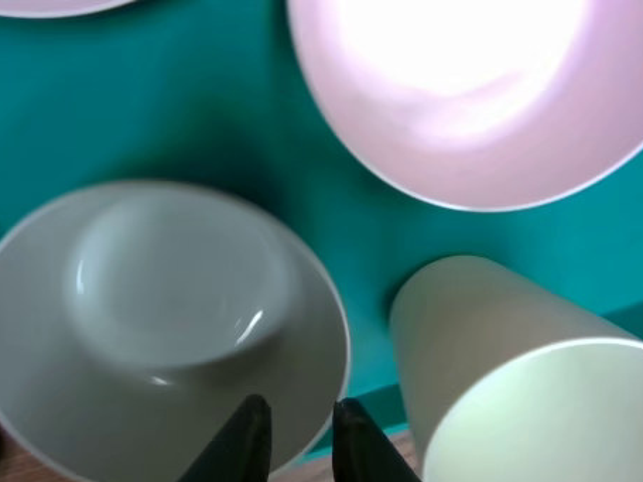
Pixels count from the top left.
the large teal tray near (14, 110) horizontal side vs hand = left
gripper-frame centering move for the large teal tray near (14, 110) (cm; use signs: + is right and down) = (-10, -5)
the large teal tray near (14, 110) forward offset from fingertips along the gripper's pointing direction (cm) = 10
